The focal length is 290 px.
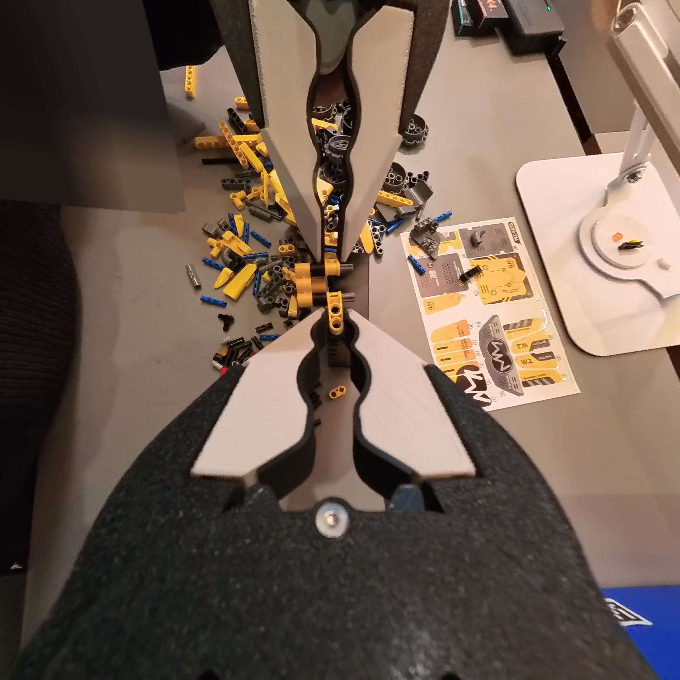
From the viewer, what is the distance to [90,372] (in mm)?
253

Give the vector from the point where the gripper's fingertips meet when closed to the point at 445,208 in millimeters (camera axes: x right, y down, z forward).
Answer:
(115, -129, 157)

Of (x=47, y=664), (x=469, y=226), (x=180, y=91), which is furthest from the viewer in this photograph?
(x=180, y=91)

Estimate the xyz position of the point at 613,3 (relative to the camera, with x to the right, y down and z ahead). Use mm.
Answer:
(190, -234, 198)

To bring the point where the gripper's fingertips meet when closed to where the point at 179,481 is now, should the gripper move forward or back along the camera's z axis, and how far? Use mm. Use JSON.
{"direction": "back", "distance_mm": 91}

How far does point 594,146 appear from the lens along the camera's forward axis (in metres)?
0.343

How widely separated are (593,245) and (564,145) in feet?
0.450

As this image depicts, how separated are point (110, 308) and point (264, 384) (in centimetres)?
26.6

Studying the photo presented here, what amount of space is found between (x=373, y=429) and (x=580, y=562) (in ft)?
0.145

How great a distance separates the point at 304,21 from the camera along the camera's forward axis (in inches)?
4.41

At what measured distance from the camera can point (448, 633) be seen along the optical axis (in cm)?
4.0

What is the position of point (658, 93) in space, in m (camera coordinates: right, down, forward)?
(0.192, -0.149, 0.172)

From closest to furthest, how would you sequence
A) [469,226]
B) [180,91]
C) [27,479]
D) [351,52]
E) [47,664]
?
[47,664]
[351,52]
[27,479]
[469,226]
[180,91]

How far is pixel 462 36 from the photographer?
37.1cm

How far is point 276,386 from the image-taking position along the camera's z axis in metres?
0.087

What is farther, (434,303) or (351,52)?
(434,303)

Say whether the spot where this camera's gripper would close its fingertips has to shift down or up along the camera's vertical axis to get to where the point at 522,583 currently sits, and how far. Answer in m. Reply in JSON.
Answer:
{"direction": "down", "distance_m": 0.052}

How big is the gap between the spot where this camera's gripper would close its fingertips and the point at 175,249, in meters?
0.224

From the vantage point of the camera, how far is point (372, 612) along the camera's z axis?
0.137 ft

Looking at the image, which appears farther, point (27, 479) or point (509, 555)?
point (27, 479)

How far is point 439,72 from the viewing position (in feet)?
1.167

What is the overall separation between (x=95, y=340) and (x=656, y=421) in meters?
0.521

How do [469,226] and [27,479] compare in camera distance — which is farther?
[469,226]

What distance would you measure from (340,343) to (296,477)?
0.119m

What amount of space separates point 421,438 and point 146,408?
261mm

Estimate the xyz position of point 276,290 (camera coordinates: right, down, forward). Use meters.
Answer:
(-0.062, -0.048, 0.278)

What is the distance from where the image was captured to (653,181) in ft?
1.050
